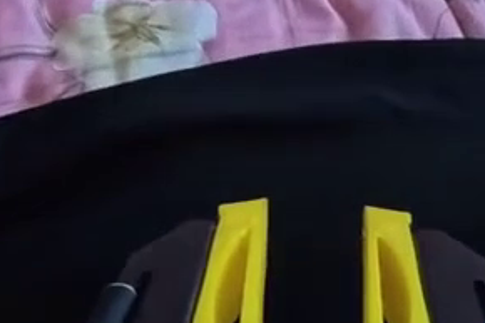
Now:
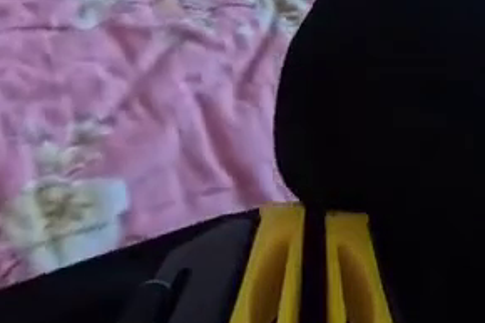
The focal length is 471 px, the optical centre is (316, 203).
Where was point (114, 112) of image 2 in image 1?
out of view
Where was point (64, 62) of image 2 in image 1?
out of view
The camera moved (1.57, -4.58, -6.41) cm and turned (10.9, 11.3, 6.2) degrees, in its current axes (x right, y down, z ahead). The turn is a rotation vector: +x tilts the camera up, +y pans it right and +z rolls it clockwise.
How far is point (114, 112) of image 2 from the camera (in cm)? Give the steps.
Match in image 1: out of view, so can't triangulate
Depth ~ 38.8 cm
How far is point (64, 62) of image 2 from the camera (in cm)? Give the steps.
Match in image 1: out of view, so can't triangulate
Depth ~ 40.1 cm
